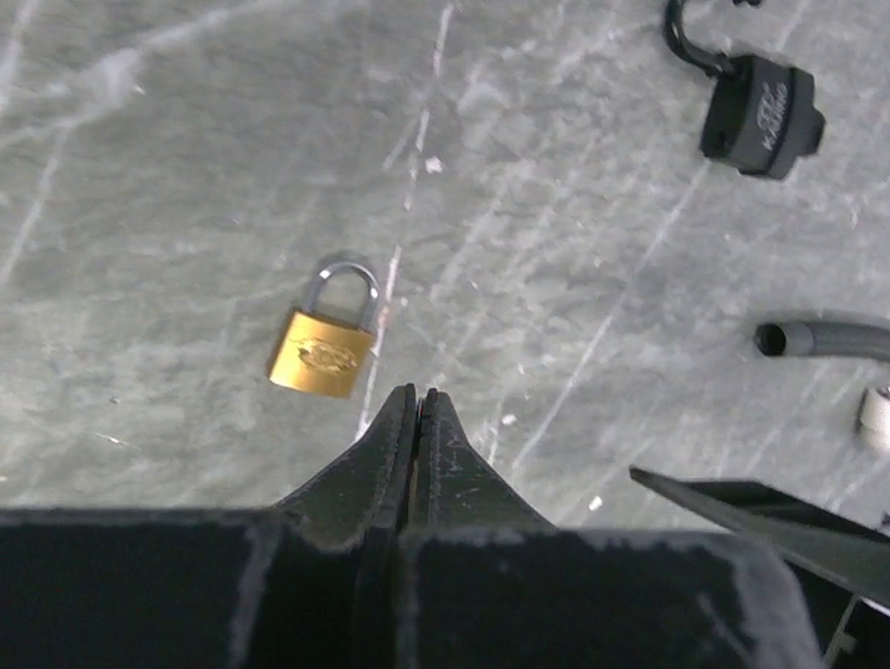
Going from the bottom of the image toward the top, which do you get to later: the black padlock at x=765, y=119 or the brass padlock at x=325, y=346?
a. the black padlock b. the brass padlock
a
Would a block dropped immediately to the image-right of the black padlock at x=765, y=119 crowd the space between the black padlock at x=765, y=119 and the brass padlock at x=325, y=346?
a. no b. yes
a
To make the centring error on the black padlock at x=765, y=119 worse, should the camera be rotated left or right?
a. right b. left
b
